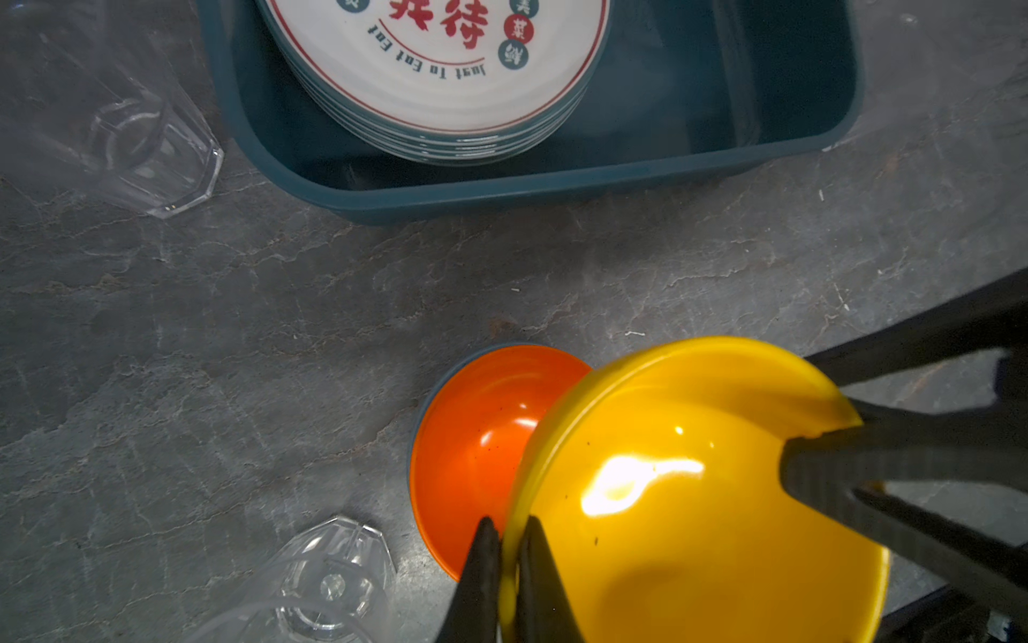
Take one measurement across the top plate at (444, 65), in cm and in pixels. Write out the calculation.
Physical size ~ 15.1 cm
Opposite edges: (309, 67), (589, 67)
Size in the image = 589 - 309 = 280 px
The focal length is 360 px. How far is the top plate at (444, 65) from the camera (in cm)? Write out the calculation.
Depth = focal length * physical size / size in the image = 360 * 15.1 / 280 = 19.4 cm
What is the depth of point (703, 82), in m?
0.275
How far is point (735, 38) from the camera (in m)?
0.279
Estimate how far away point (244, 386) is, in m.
0.205
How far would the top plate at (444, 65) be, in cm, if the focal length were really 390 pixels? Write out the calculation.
Depth = focal length * physical size / size in the image = 390 * 15.1 / 280 = 21.0 cm
